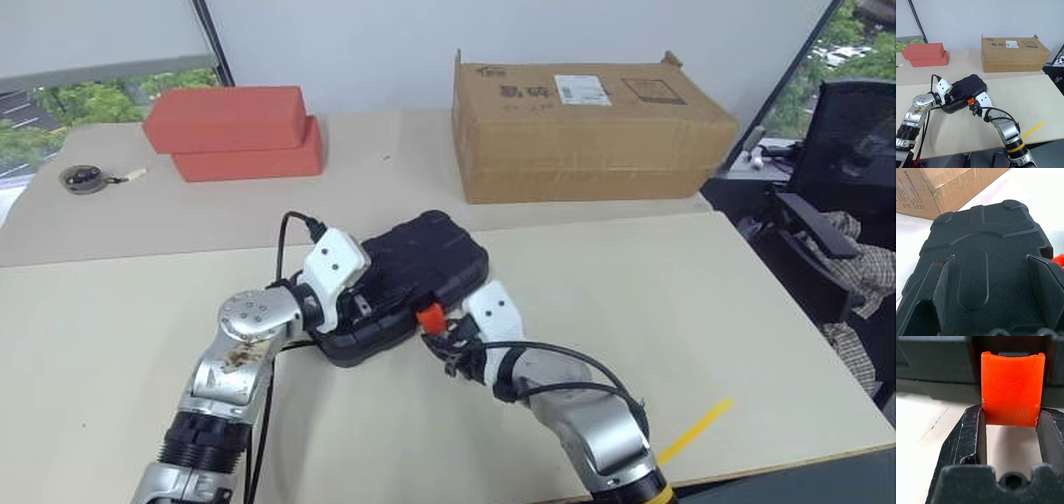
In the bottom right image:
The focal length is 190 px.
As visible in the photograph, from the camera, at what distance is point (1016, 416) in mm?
98

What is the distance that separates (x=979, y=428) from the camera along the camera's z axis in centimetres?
7.8

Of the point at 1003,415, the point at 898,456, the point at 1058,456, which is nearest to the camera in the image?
the point at 1058,456

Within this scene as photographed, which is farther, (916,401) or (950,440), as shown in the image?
(916,401)

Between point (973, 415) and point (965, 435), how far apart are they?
1.8 cm

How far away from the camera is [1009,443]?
11.1 cm

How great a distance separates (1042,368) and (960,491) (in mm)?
61

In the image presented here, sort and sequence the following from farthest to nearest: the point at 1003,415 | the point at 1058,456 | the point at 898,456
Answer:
the point at 898,456
the point at 1003,415
the point at 1058,456

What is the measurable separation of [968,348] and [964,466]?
0.167 ft

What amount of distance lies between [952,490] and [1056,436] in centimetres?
4.2

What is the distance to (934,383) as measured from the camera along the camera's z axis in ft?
0.377

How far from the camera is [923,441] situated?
0.425 ft

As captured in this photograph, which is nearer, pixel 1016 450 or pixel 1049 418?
pixel 1049 418

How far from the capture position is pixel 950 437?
2.91 inches

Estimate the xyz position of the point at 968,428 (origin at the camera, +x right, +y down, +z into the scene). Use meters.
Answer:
(-0.004, 0.003, 0.076)

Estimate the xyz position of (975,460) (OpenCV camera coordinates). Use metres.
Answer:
(-0.001, 0.013, 0.062)

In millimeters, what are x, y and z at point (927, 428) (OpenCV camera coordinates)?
(-35, 5, 134)

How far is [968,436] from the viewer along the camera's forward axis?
0.070 m

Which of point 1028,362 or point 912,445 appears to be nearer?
point 1028,362

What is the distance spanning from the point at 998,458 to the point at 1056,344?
65 mm

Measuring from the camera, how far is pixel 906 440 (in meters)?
0.133

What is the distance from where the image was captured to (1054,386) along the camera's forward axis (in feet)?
0.302
